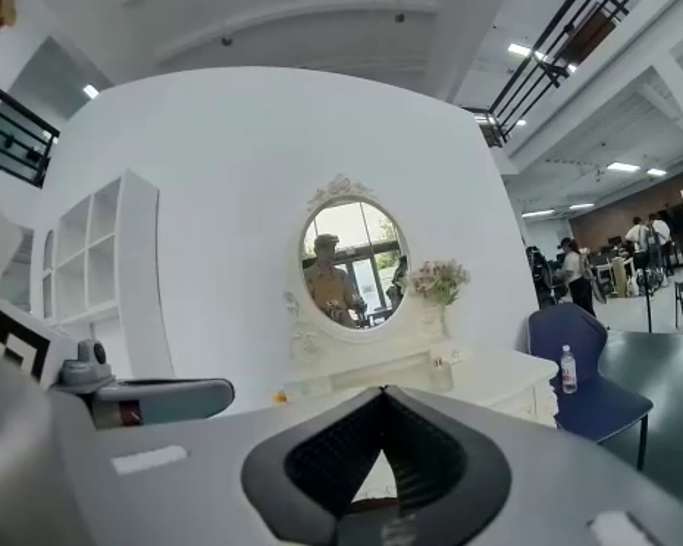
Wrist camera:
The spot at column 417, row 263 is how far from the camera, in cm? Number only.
88.7
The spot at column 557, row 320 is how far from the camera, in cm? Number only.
70.9
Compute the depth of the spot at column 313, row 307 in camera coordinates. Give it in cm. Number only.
89.5
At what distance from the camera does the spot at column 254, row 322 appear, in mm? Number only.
887
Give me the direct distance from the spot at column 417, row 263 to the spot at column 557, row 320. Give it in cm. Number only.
72.8
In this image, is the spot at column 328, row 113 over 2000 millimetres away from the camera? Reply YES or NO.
NO
